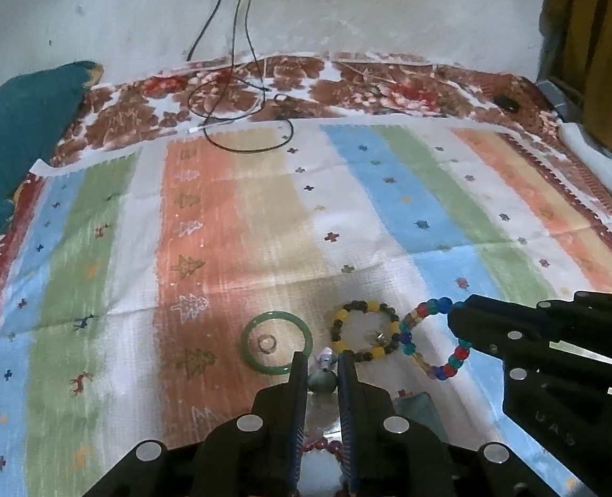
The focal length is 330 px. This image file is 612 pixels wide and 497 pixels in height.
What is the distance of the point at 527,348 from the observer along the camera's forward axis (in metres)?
0.107

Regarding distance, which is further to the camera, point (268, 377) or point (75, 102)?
point (75, 102)

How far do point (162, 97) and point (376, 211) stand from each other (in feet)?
2.114

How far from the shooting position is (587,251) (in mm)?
463

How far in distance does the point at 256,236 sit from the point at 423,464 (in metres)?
0.390

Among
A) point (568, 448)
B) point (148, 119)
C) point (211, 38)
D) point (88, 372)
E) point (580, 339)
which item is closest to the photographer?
point (568, 448)

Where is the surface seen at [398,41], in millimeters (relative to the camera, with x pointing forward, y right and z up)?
(897, 293, 697)

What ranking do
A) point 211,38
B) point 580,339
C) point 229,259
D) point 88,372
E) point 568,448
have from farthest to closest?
point 211,38, point 229,259, point 88,372, point 580,339, point 568,448

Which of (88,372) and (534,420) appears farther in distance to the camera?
(88,372)

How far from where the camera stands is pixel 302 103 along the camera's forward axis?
0.746 metres

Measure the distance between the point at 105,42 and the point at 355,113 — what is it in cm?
76.9

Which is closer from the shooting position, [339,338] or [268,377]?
[268,377]

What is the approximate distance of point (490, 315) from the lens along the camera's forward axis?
141 millimetres

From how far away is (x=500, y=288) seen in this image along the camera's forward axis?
15.27 inches

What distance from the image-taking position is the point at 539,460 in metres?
0.218

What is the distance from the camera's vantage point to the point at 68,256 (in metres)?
0.392

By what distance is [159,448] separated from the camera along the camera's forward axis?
6.3cm

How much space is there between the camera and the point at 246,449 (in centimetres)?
6.8

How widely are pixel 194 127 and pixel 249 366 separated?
1.807ft

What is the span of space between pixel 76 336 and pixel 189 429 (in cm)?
18.8

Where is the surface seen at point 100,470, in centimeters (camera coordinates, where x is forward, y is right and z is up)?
(20.5, -19.8, -19.8)

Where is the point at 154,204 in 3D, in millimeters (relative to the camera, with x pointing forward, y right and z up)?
(469, -235, 73)

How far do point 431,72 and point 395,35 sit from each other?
17.2 centimetres
